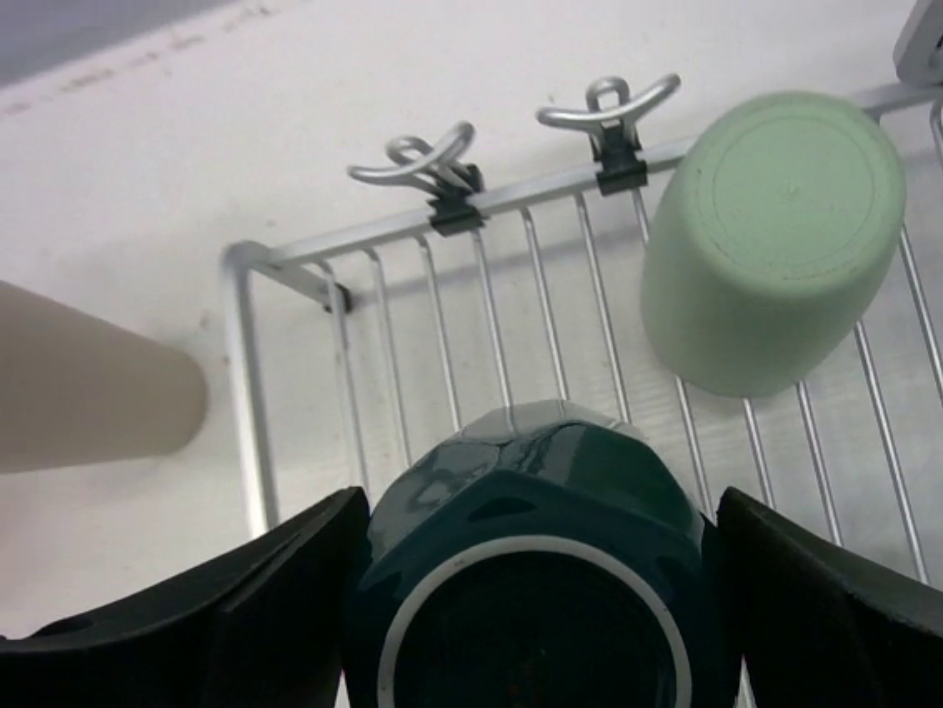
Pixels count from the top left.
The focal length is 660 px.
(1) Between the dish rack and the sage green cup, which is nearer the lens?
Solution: The sage green cup is nearer the lens.
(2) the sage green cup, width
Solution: 0.058 m, roughly.
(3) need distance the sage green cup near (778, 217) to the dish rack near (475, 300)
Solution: It's about 0.197 m.
